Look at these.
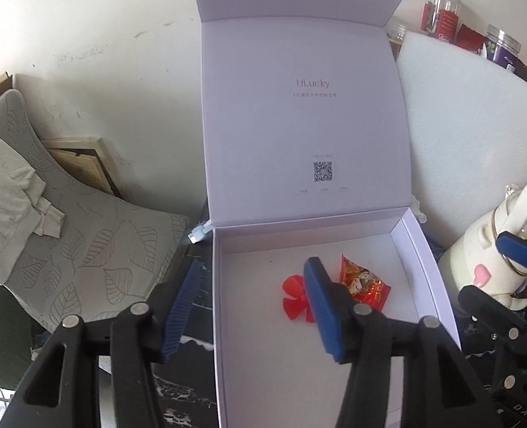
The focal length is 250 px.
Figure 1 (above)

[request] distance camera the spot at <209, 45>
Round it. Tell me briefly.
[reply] 0.21m.
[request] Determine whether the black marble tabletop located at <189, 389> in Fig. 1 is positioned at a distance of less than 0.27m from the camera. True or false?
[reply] true
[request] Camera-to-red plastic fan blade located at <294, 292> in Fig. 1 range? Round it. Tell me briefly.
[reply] Maybe 0.23m.
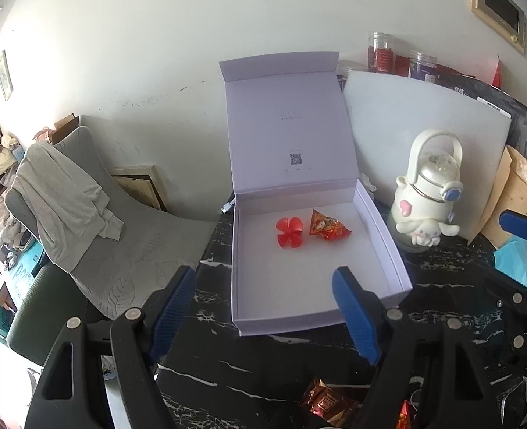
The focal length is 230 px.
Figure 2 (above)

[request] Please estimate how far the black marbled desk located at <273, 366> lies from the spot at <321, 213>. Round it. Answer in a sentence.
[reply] The distance is about 0.28m.
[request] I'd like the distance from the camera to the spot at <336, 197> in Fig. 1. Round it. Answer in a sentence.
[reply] It's roughly 0.24m from the lens.
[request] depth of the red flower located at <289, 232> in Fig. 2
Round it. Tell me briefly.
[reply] Somewhere near 0.36m.
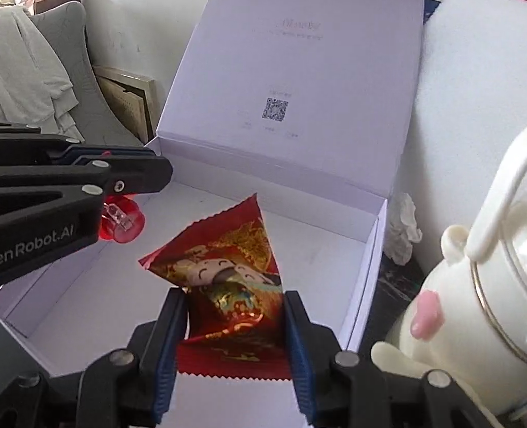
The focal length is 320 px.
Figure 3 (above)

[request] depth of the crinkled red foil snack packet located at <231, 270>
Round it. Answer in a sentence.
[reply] The crinkled red foil snack packet located at <231, 270> sits about 0.11m away.
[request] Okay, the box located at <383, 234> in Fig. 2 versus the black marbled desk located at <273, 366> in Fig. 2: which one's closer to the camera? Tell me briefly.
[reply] Looks like the black marbled desk.
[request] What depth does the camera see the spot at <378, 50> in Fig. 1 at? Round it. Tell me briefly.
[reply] Around 0.22m.
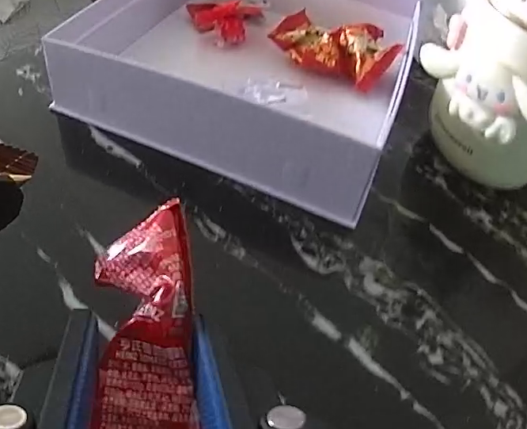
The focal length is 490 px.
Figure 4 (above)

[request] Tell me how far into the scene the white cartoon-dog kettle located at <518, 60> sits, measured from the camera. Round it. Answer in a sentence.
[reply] The white cartoon-dog kettle located at <518, 60> sits about 0.24m away.
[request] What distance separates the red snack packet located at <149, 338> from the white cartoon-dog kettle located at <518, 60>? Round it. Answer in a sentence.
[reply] It comes to 0.25m.
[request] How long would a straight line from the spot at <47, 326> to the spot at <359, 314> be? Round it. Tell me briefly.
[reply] Just about 0.16m.
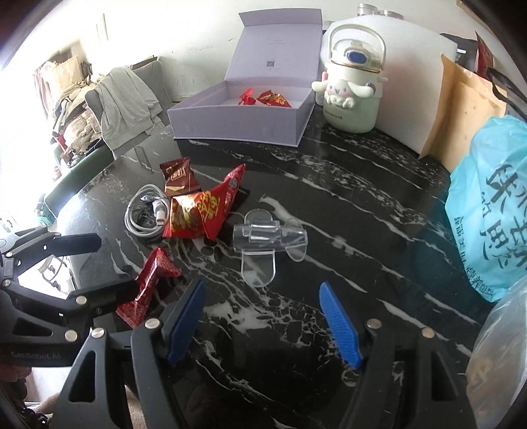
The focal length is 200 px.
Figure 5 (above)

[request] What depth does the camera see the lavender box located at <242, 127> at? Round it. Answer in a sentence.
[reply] It's 0.27m away.
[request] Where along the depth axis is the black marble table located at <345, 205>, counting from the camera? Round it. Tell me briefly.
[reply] 0.20m.
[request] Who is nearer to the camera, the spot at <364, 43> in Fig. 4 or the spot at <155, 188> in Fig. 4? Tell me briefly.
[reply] Should be the spot at <155, 188> in Fig. 4.
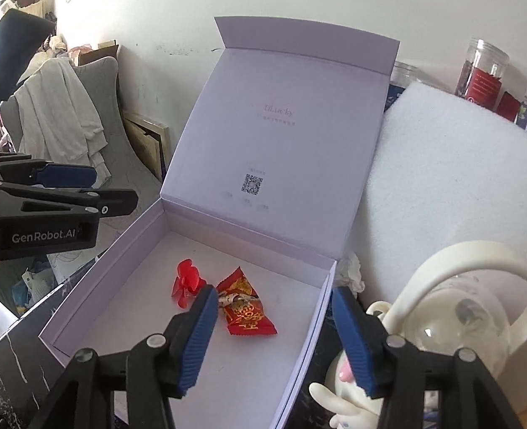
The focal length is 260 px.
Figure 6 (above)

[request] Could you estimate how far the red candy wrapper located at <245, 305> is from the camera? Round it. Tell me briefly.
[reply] Depth: 0.24m.
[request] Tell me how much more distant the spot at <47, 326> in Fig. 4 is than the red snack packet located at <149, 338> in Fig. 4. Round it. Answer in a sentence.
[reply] Depth difference is 0.10m.
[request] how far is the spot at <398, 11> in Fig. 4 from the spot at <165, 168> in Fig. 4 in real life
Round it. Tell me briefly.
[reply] Around 0.26m, point to point.
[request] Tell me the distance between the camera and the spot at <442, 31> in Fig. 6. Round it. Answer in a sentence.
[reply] It's about 0.23m away.
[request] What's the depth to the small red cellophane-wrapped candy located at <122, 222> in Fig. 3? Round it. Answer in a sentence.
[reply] It's about 0.14m away.
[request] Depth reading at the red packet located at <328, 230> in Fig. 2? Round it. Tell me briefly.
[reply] Roughly 0.35m from the viewpoint.
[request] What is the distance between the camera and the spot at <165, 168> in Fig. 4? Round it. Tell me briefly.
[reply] Roughly 0.30m from the viewpoint.
